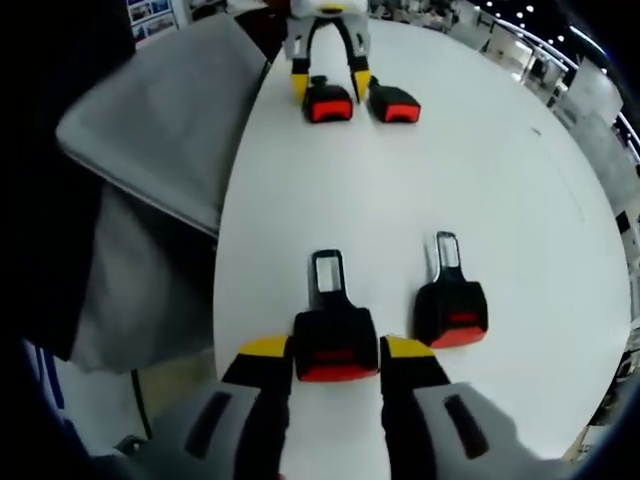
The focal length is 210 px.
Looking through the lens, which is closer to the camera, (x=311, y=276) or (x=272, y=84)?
(x=311, y=276)

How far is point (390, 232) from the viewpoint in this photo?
16.6cm

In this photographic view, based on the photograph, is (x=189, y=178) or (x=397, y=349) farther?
(x=189, y=178)

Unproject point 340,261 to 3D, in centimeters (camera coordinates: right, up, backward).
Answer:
(1.0, -1.3, -15.5)

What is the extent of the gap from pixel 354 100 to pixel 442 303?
270 millimetres

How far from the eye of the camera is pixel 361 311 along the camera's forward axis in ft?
0.410

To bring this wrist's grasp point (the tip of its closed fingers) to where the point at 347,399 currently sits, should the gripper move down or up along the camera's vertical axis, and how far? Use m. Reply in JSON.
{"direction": "down", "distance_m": 0.048}

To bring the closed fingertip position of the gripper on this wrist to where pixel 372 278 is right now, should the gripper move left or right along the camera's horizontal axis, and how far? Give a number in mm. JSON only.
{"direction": "right", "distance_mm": 30}

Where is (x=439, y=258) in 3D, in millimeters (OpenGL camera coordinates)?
(87, -11, -148)

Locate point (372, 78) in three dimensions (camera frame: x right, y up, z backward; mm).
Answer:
(76, 278, -268)

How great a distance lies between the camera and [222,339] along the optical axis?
0.452 ft

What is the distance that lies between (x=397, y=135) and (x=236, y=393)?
26.1 cm

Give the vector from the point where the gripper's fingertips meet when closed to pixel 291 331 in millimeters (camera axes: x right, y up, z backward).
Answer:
(-29, 0, -15)

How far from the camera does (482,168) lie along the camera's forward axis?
0.637ft

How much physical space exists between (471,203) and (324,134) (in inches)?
6.83

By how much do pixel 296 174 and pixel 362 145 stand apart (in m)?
0.078

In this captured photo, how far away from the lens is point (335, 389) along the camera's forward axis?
12.4cm

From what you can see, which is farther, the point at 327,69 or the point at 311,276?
the point at 327,69

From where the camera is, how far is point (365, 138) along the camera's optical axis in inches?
8.21

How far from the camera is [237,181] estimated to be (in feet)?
0.631

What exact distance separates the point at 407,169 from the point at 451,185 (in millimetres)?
50

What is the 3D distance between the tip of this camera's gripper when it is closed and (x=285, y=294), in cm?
4.9

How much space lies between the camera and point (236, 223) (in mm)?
174

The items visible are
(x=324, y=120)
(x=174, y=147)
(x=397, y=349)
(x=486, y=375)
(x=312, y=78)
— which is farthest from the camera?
(x=312, y=78)

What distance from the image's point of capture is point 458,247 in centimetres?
14.7

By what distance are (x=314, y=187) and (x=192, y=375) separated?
3.093 feet

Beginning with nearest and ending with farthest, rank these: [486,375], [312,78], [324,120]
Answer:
1. [486,375]
2. [324,120]
3. [312,78]
